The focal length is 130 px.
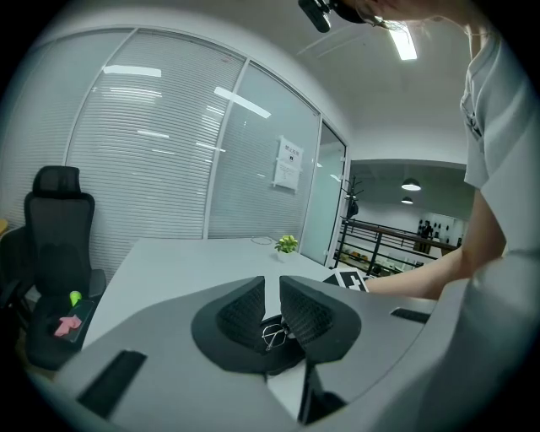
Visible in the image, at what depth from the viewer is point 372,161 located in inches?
69.78

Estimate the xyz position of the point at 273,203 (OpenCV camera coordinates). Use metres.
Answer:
(0.027, -0.111, 1.171)

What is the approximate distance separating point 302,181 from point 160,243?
4.424 ft

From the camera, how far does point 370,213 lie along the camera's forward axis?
9.817 feet

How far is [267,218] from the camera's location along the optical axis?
1.156 metres

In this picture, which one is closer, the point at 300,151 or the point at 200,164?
the point at 200,164

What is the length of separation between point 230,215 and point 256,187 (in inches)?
12.30

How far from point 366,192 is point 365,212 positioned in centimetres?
54.5

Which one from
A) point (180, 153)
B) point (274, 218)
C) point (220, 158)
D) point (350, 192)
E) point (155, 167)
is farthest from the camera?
point (350, 192)

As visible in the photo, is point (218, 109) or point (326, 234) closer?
point (218, 109)

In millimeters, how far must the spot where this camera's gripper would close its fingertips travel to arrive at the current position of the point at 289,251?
598

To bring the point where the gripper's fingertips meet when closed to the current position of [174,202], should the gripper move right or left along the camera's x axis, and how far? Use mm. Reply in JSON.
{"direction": "left", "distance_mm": 622}

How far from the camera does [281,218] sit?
4.140 feet

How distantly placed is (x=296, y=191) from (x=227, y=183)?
0.732 m

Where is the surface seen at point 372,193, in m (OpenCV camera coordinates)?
(2.786, -0.608, 2.930)

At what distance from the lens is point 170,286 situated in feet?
1.080

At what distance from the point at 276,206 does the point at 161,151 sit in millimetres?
988

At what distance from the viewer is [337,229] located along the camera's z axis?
2063 millimetres

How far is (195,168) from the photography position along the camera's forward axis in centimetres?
73.2

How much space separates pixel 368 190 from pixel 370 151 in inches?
64.28

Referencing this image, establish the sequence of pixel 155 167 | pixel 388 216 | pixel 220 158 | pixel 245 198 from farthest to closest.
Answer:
pixel 388 216 > pixel 245 198 > pixel 220 158 > pixel 155 167

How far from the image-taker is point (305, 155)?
130.5 centimetres

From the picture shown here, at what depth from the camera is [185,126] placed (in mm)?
626

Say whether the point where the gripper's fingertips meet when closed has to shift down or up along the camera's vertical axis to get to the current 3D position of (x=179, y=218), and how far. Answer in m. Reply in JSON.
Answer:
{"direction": "up", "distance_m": 0.038}

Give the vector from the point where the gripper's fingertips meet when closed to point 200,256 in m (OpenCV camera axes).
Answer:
(-0.366, 0.157, 0.474)

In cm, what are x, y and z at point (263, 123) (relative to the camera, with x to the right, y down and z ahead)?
(-6.1, -78.4, 94.3)

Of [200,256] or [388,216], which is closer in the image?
[200,256]
